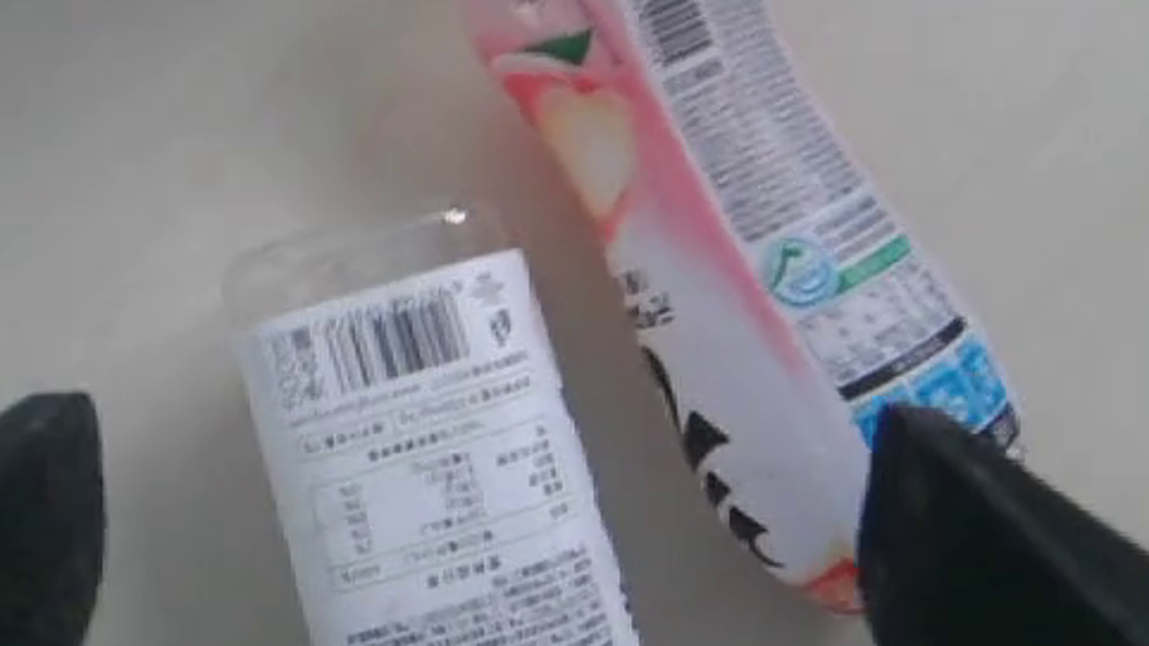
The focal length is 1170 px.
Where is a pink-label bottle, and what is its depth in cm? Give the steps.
Location: (728, 165)
Edges: (611, 268), (838, 136)
Apparent size = sqrt((838 - 611)**2 + (268 - 136)**2) = 263 px
Real size ~ 5.3 cm
Depth = focal length * real size / apparent size = 1170 * 5.3 / 263 = 23.6 cm
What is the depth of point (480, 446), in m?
0.217
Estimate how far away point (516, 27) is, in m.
0.240
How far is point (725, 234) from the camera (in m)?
0.227
